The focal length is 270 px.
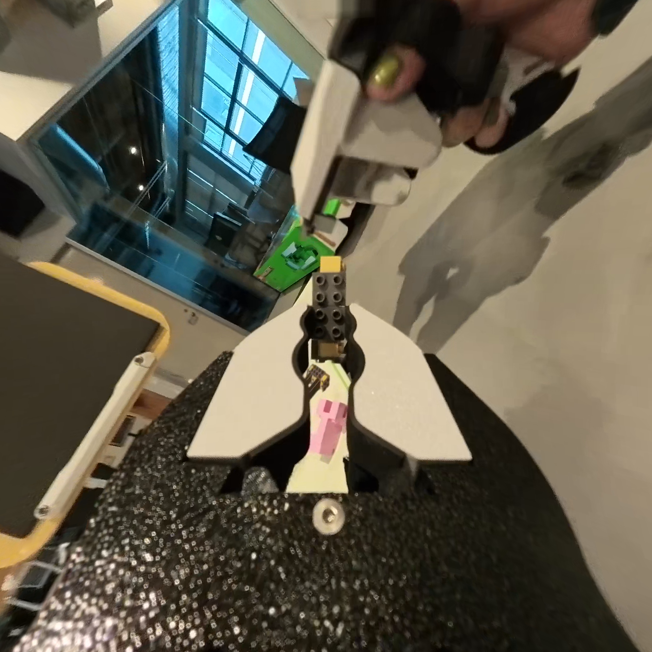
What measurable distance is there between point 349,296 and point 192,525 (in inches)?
11.31

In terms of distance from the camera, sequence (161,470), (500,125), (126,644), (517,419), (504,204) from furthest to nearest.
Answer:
(504,204) → (500,125) → (517,419) → (161,470) → (126,644)

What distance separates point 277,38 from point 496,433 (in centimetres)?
463.3

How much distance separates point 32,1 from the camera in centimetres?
205.4

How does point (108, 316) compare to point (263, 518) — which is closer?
point (263, 518)

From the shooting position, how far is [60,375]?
1.187 feet

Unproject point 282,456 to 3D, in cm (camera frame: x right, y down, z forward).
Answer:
(-1.1, 3.4, 7.0)

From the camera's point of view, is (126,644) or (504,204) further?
(504,204)

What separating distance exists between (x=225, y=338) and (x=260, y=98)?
143.57 inches

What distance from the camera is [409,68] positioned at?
0.107m

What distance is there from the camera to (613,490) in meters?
0.085

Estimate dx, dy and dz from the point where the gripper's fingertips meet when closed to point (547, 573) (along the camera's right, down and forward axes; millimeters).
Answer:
(37, 51, -98)

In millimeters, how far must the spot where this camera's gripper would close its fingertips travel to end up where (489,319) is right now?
90

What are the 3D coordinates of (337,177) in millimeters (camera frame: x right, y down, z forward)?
(6, -84, 155)

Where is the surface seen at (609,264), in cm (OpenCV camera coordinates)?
(12.0, -2.6, 11.6)

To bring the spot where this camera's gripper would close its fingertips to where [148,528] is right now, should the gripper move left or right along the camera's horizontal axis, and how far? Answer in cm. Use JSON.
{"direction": "left", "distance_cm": 3.3}

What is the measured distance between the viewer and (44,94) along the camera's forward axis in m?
2.031

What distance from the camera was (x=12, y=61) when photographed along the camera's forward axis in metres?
1.965

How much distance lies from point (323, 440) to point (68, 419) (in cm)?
36.4

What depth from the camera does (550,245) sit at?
0.142 meters

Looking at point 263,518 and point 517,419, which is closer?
point 263,518

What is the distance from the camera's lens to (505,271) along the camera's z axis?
0.157 m

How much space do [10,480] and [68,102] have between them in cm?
312.0

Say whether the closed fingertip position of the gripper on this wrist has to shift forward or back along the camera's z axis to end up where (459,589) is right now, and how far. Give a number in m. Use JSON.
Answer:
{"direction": "back", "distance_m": 0.102}

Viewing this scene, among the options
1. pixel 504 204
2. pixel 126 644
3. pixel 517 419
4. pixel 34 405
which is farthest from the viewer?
pixel 34 405

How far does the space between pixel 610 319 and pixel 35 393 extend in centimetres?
54.9

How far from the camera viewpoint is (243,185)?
16.079 feet
